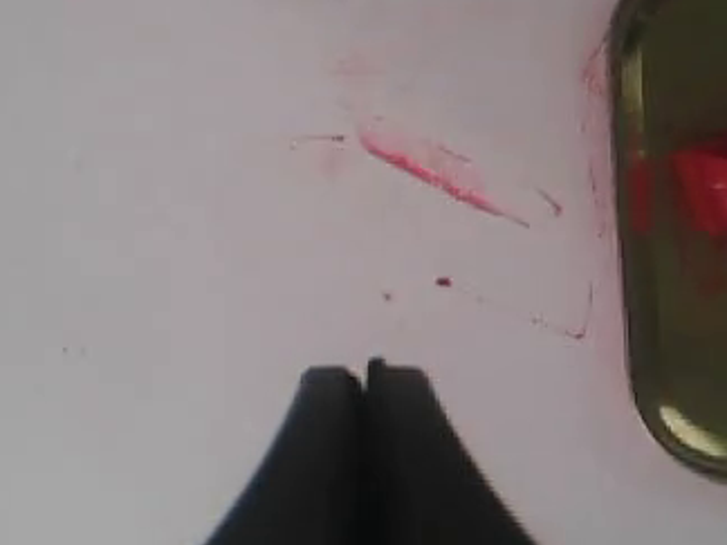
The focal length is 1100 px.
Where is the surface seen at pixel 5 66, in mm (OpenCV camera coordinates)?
(-99, -57, 300)

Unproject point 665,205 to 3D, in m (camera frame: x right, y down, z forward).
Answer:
(0.078, -0.018, 0.286)

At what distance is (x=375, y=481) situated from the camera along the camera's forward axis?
3.71 inches

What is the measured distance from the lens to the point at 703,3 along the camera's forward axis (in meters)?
0.285

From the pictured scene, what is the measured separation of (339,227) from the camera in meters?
0.294

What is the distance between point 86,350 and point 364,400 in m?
0.205

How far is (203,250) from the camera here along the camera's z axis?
296 millimetres

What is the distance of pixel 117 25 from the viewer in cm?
29.8

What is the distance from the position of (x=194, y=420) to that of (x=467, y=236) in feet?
0.286

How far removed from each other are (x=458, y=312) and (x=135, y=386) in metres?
0.088

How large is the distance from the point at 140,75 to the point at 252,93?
0.103ft

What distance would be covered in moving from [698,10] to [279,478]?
230mm

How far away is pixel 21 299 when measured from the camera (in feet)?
0.983

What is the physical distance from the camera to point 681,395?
28.7cm

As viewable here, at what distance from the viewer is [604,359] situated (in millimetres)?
290

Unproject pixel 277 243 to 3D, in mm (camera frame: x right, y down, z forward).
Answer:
(-23, -8, 295)

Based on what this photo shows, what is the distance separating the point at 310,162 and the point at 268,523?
0.213 m

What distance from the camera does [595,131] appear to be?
289mm
